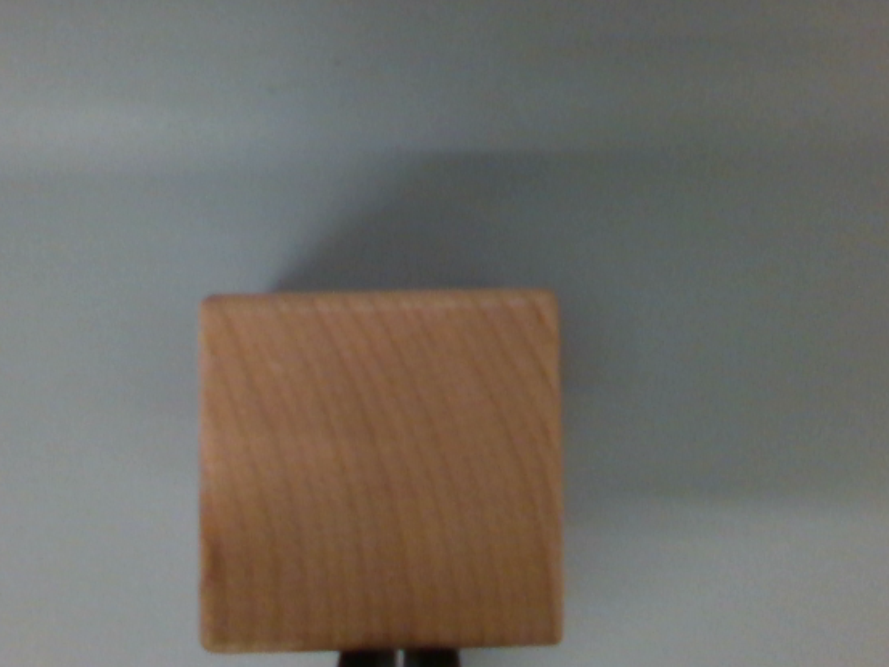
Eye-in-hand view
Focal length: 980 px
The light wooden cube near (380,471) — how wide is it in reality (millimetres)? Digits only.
43

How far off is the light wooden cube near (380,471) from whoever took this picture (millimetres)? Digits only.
117

